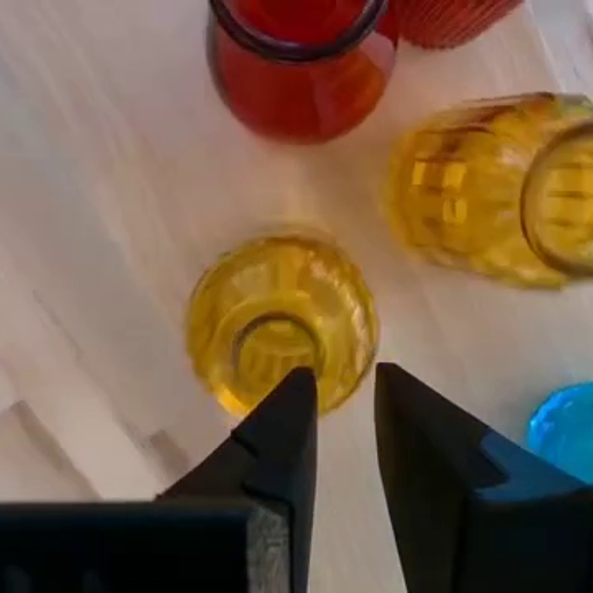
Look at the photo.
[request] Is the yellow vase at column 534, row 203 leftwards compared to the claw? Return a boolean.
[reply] False
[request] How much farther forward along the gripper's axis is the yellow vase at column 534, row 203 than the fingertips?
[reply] 0.025 metres.
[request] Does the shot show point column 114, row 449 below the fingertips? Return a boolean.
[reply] True.
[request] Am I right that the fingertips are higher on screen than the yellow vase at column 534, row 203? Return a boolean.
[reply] False.
